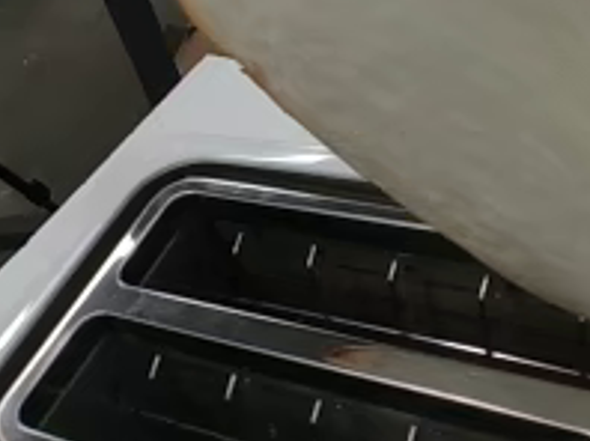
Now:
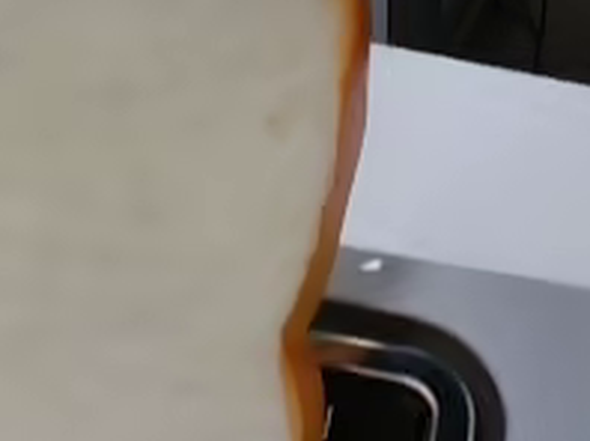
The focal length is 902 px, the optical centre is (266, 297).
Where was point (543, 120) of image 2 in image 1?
out of view
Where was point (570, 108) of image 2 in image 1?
out of view
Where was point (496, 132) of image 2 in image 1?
out of view
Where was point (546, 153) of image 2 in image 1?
out of view
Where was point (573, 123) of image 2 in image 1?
out of view
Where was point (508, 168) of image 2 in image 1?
out of view
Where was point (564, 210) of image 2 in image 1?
out of view
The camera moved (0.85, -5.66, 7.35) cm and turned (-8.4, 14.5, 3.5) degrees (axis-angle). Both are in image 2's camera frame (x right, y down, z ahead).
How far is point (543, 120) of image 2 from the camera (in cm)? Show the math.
Same point in image 1: out of view, so can't triangulate
Depth ≈ 44.0 cm
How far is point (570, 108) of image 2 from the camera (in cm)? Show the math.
Same point in image 1: out of view, so can't triangulate
Depth ≈ 44.3 cm
